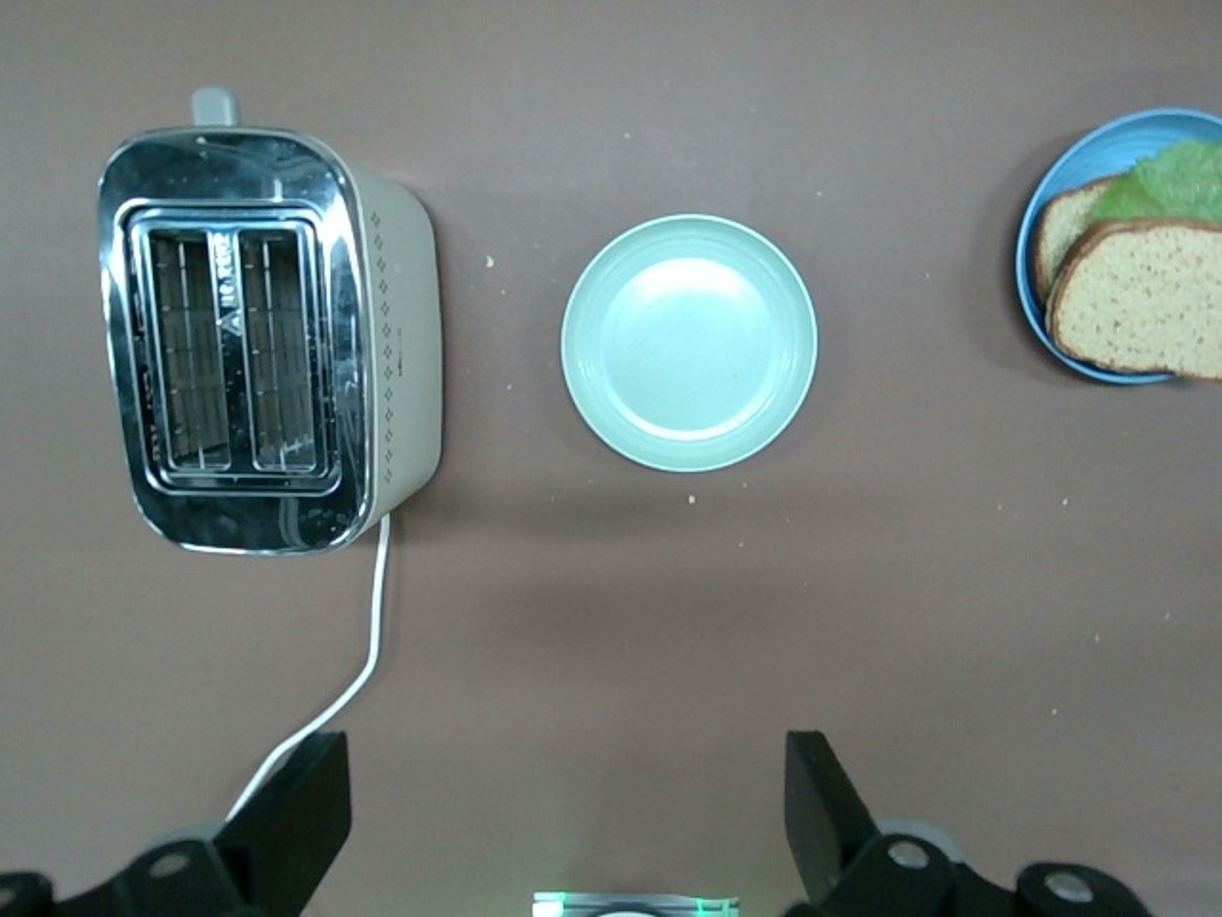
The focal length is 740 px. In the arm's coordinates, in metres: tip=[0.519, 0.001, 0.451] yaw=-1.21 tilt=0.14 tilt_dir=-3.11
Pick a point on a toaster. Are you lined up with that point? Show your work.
Toaster: pixel (270, 342)
Going straight down, the gripper lands at: (629, 421)
Error right in the image ≈ -0.213 m
Error up in the image ≈ 0.076 m
Image right, in the arm's axes = (cos(yaw), sin(yaw)) = (cos(-1.21), sin(-1.21)) = (0.353, -0.936)
Image up, in the arm's axes = (-sin(yaw), cos(yaw)) = (0.936, 0.353)
Move = error right × image right + error up × image up = -0.213 × (0.353, -0.936) + 0.076 × (0.936, 0.353) = (-0.004, 0.226) m
Goal = tip + move = (0.519, 0.001) + (-0.004, 0.226) = (0.515, 0.227) m
Length of the move = √((-0.004)² + 0.226²) = 0.226 m
Lined up (within 0.02 m)? 0.226 ≥ 0.02, so no
